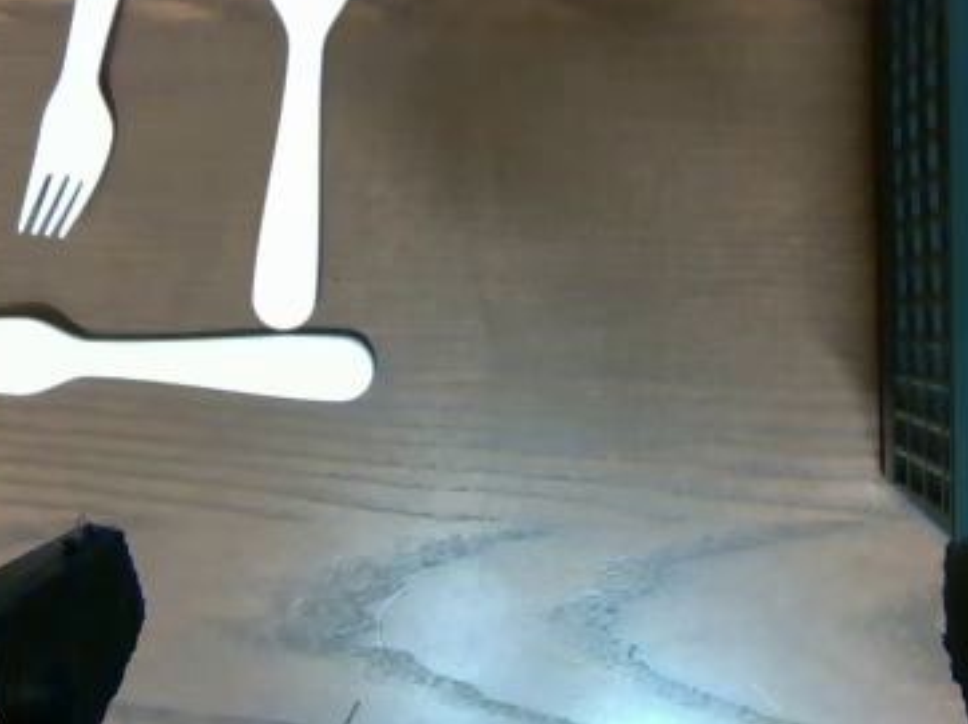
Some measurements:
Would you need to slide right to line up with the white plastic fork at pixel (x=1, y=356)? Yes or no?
No.
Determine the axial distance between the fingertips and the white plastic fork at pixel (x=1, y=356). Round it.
19 cm from the fingertips.
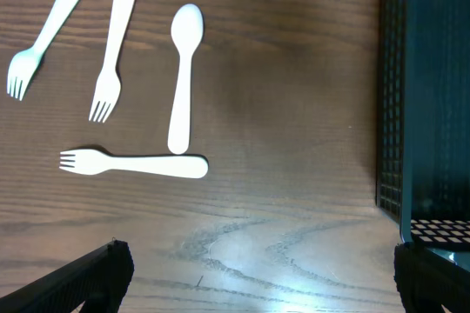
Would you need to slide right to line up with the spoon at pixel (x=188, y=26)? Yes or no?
No.
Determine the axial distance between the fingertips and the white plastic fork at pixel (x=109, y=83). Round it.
23 cm from the fingertips.
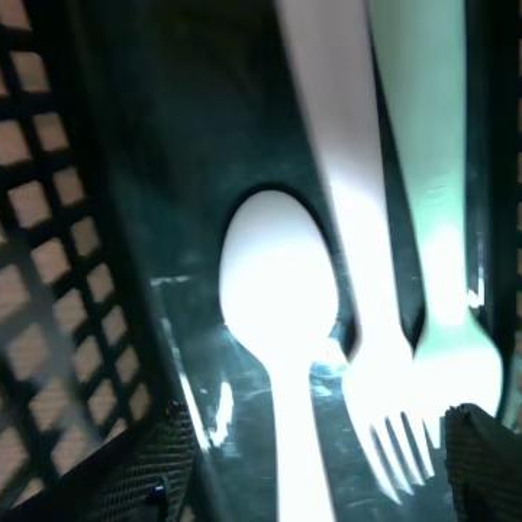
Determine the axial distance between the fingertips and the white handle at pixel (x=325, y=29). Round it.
6 cm from the fingertips.
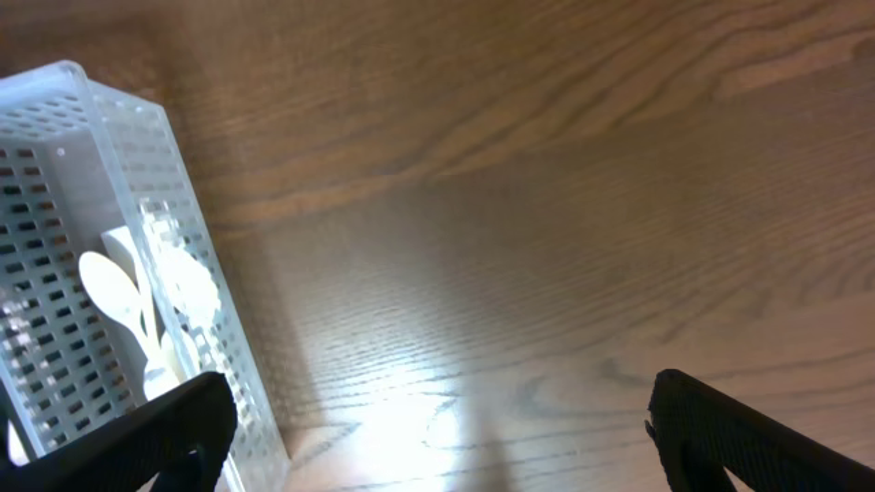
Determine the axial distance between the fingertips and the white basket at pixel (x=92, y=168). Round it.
27 cm from the fingertips.
